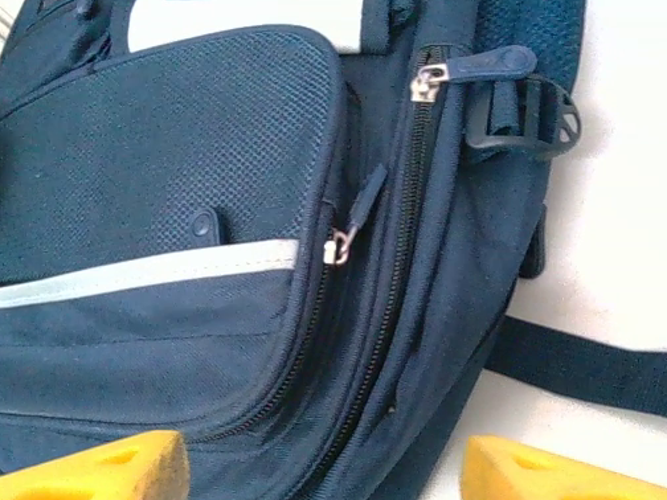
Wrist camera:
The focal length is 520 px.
Query: What's the depth to pixel (389, 158)?
(a) 8.8 centimetres (b) 26.4 centimetres (c) 12.7 centimetres (d) 18.3 centimetres
Result: d
Query: the depth at the dark strap @ (625, 377)?
(a) 8.1 centimetres (b) 17.8 centimetres (c) 3.7 centimetres
Result: b
Query: Looking at this photo, what's the depth of the dark buckle @ (530, 119)?
(a) 18.0 centimetres (b) 9.9 centimetres (c) 5.4 centimetres (d) 32.9 centimetres
Result: a
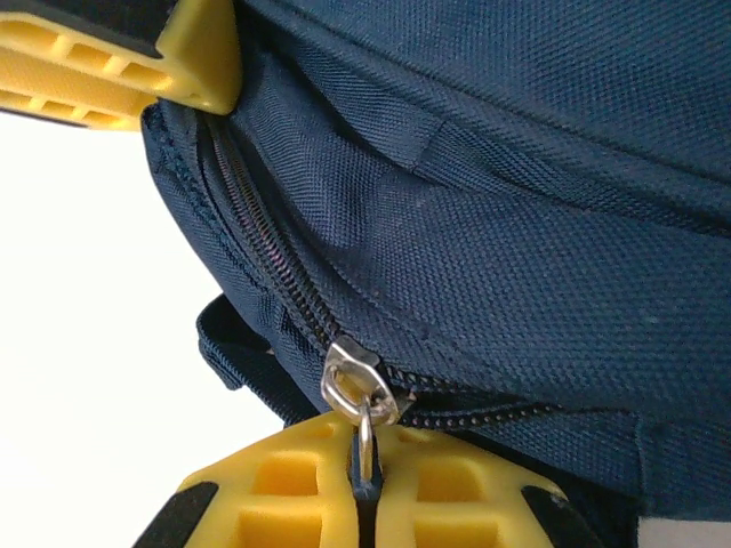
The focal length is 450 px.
Query: What's the depth to pixel (471, 345)?
(a) 4.0 centimetres (b) 6.5 centimetres
Result: b
Query: the depth at pixel (568, 459)?
(a) 6.8 centimetres (b) 4.5 centimetres
Result: a
Query: Looking at this photo, what's the depth of the silver zip slider @ (355, 383)?
(a) 0.8 centimetres (b) 3.7 centimetres (c) 7.7 centimetres (d) 1.8 centimetres
Result: c
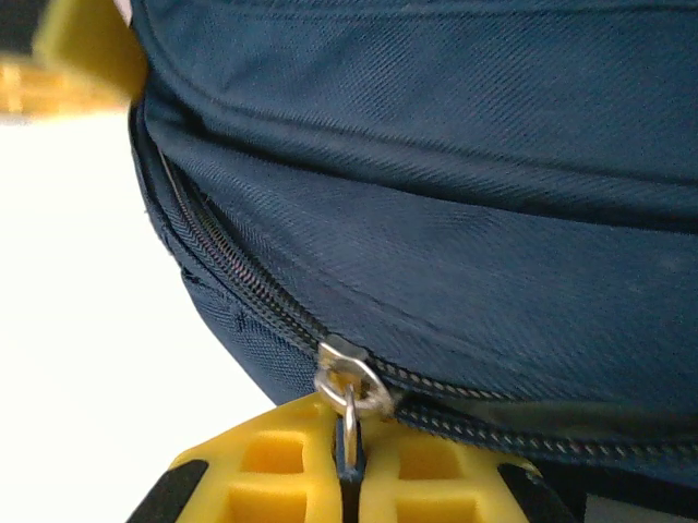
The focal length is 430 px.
Query: What's the depth to pixel (401, 308)?
(a) 13.2 centimetres (b) 7.5 centimetres
Result: b
Query: the depth at pixel (301, 203)?
(a) 4.8 centimetres (b) 26.5 centimetres (c) 15.0 centimetres (d) 8.5 centimetres
Result: d
Query: Looking at this photo, what's the depth of the silver slider @ (351, 376)?
(a) 31.0 centimetres (b) 7.5 centimetres (c) 12.0 centimetres (d) 19.3 centimetres
Result: b
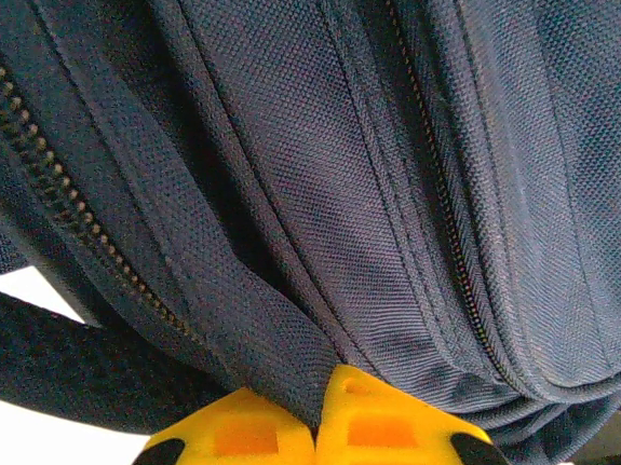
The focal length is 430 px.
Query: What's the depth to pixel (340, 72)?
(a) 7.8 centimetres (b) 5.6 centimetres
Result: a
Query: the depth at pixel (323, 378)?
(a) 3.8 centimetres (b) 1.8 centimetres (c) 8.3 centimetres
Result: c
Query: Looking at this photo, what's the depth of pixel (512, 399)?
(a) 3.4 centimetres (b) 12.5 centimetres (c) 6.6 centimetres
Result: b
